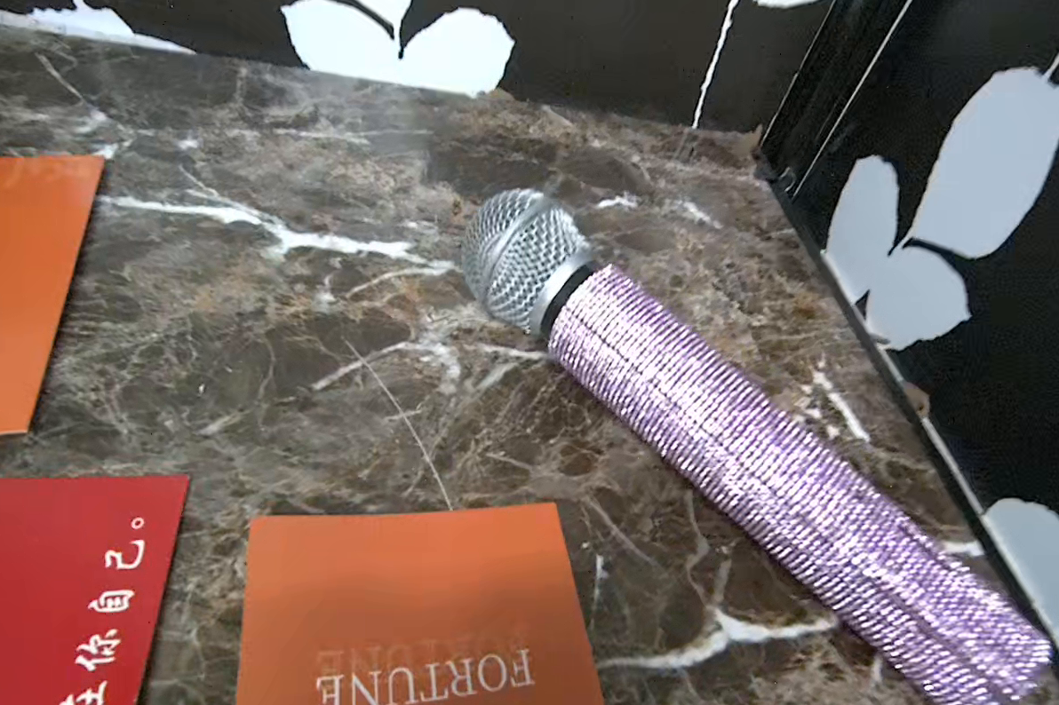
[request] distance from camera to the orange FORTUNE postcard, in millimetres? Roughly is fine. Answer in a sentence.
[reply] From the viewpoint of this photo, the orange FORTUNE postcard is 169 millimetres away.
[request] Tell me the width of the glittery purple microphone in the real world. Use millimetres. Roughly is fine. Answer in a sentence.
[reply] Side to side, the width of the glittery purple microphone is about 41 millimetres.
[request] Range to the glittery purple microphone, in millimetres? Roughly is fine. Answer in a sentence.
[reply] Along the camera's viewing axis, the glittery purple microphone is 212 millimetres out.
[request] how far the glittery purple microphone at (746, 443) from the orange FORTUNE postcard at (420, 700)
Use millimetres. Roughly is fine. Answer in a sentence.
[reply] Going straight from the glittery purple microphone to the orange FORTUNE postcard covers 134 millimetres.
